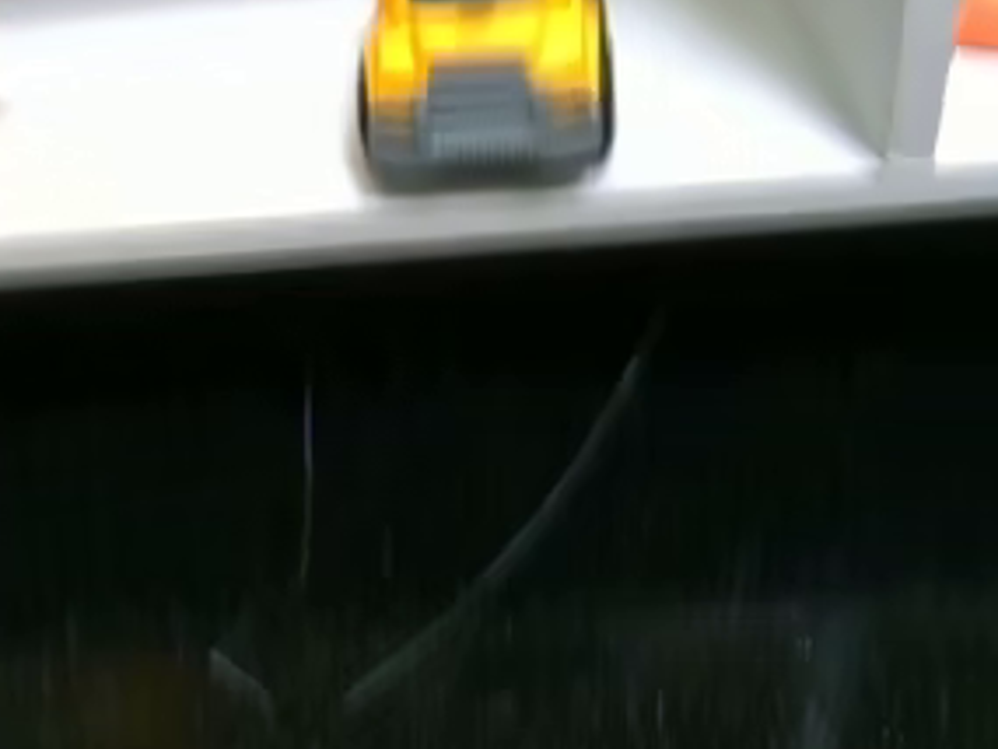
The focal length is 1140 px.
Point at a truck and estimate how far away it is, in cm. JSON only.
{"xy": [484, 5], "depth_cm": 27.0}
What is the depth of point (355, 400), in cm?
37.2
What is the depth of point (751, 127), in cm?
29.6
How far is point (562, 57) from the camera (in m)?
0.258
